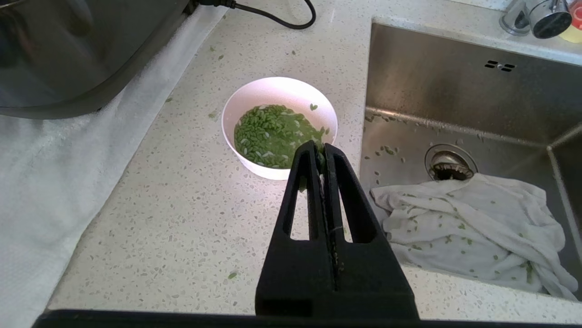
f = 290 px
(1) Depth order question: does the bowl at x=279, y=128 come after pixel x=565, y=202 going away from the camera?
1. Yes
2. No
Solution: 2
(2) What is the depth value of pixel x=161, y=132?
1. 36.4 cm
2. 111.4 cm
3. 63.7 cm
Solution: 1
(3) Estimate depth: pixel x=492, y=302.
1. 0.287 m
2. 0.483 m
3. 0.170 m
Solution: 1
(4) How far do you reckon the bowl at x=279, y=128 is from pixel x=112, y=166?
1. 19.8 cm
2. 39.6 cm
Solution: 1
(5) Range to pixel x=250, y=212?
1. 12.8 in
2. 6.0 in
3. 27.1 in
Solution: 1
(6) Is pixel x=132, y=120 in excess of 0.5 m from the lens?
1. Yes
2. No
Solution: 2
